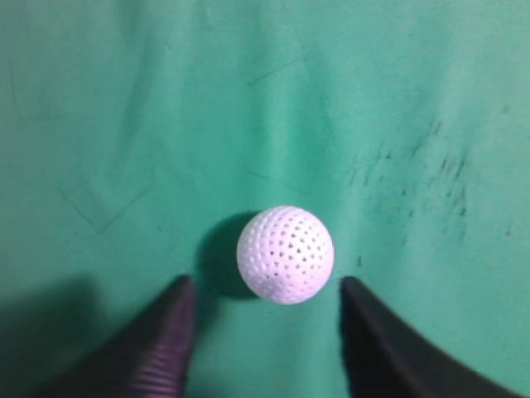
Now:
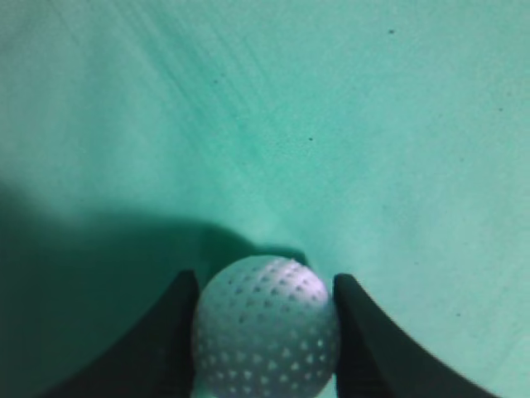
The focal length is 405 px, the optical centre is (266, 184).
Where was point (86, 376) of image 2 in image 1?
on the gripper
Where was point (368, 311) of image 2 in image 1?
on the gripper
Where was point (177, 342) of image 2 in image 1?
on the gripper
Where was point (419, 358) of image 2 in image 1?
on the gripper
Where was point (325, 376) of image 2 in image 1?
on the gripper
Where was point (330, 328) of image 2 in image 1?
on the gripper
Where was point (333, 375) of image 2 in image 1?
on the gripper
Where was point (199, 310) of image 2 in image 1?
on the gripper
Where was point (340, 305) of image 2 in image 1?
on the gripper
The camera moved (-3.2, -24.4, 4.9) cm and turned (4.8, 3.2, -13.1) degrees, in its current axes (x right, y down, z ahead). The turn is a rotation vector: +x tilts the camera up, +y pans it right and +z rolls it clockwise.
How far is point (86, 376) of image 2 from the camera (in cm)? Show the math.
Same point in image 1: it moves with the camera, so can't triangulate
Depth ≈ 6.7 cm
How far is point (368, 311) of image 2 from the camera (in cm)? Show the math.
Same point in image 1: it moves with the camera, so can't triangulate
Depth ≈ 9.3 cm
